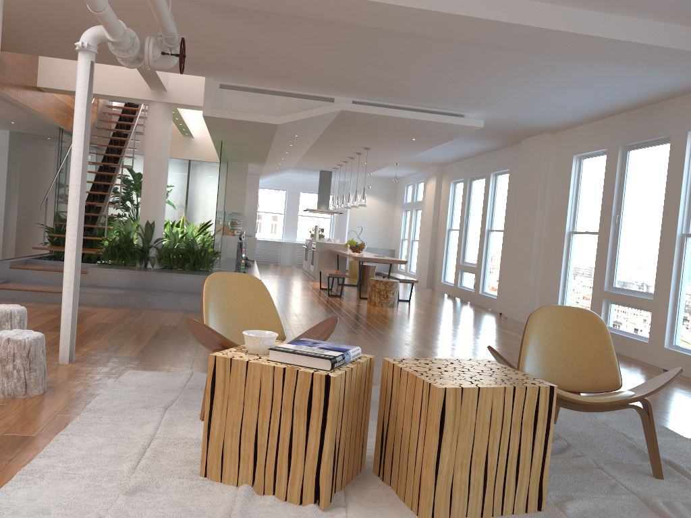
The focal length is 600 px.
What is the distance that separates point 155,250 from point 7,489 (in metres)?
6.05

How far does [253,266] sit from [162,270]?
2.39 meters

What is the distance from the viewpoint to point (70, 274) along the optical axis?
4.03m

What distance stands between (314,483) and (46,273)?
6.08m

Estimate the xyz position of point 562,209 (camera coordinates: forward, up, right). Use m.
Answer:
(8.02, 0.66, 2.91)

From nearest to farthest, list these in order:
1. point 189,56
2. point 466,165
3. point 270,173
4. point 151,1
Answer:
1. point 151,1
2. point 189,56
3. point 466,165
4. point 270,173

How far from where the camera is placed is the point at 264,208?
17052 millimetres

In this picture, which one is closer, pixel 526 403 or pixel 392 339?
pixel 526 403

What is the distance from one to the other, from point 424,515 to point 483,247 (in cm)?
866

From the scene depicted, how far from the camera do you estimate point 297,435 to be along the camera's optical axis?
2279 millimetres

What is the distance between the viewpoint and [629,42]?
437 cm

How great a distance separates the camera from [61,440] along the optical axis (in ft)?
8.88

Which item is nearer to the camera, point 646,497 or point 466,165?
point 646,497

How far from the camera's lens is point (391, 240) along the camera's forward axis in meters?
17.0

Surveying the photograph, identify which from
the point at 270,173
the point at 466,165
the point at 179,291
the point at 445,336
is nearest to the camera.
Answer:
the point at 445,336

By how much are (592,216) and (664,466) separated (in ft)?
16.4

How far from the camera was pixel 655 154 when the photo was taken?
6382 millimetres

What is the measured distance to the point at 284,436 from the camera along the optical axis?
7.54ft

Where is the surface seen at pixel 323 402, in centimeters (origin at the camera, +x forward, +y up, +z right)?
(224, -54, -8)

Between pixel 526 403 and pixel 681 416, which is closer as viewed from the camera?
pixel 526 403

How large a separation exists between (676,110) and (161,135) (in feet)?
20.0

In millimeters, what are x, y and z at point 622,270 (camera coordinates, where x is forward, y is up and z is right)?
(6781, -126, 3139)

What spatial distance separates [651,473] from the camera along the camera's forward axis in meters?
2.95
